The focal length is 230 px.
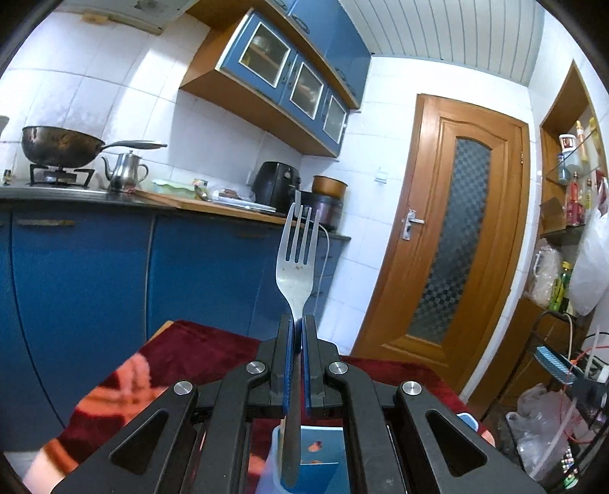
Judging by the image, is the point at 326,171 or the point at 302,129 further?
the point at 326,171

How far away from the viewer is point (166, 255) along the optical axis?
1.798ft

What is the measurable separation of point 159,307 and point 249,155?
3.414 ft

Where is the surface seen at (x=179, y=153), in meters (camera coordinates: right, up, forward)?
(-0.561, 0.499, 0.918)

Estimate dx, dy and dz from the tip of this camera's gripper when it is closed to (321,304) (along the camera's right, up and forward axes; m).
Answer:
(0.144, -0.261, 1.414)

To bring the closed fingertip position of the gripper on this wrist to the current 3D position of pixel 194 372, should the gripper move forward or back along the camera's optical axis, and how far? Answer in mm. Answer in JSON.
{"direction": "forward", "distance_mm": 146}

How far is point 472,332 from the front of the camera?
1.095 metres

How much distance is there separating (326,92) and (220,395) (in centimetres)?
155.1

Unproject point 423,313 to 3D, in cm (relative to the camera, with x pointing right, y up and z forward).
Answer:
(74.2, -32.2, 125.1)

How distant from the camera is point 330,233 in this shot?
131.1 cm

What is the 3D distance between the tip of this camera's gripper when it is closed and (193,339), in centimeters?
29.6

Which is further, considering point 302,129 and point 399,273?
point 399,273

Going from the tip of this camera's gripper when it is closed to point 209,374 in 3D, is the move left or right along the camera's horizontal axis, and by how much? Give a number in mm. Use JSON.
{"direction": "left", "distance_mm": 125}

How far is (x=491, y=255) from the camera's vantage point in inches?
41.00

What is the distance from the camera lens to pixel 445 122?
1.085 metres

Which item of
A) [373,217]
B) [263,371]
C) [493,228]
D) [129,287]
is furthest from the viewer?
[373,217]

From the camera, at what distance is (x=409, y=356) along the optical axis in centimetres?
126.6

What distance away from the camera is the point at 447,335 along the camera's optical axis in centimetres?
118.2

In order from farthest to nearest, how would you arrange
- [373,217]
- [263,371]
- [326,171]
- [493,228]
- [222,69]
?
[326,171] > [373,217] > [493,228] > [222,69] > [263,371]

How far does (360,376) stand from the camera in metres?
0.074

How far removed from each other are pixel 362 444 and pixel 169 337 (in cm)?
37.1

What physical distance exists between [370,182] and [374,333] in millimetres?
976

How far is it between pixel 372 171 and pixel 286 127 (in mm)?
639

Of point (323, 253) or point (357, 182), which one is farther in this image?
point (357, 182)

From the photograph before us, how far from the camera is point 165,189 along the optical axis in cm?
81.8

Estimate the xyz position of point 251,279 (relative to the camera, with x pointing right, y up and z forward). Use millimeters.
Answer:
(-180, -74, 877)

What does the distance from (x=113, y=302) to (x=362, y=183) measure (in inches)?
58.85
